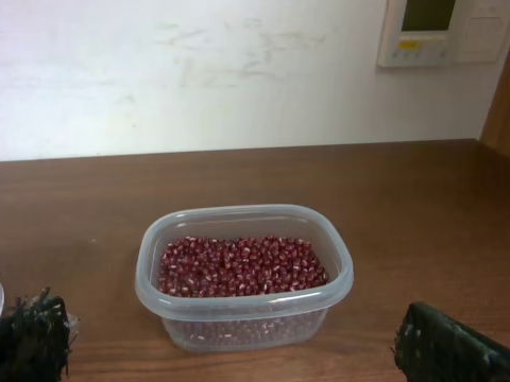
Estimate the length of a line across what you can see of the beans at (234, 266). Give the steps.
Physical span ≈ 13.5 cm
Opposite edges: (160, 267), (321, 265)
Span in pixels = √((321 - 160)² + (267 - 265)²) = 161 px
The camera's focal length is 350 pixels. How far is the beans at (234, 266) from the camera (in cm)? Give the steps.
Depth = focal length × physical span / span in pixels = 350 × 13.5 / 161 = 29.3 cm
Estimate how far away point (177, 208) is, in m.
0.46
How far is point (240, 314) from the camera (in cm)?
22.5
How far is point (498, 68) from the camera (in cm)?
62.0
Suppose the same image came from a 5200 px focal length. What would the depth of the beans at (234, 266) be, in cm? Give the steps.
Depth = focal length × physical span / span in pixels = 5200 × 13.5 / 161 = 436.0 cm
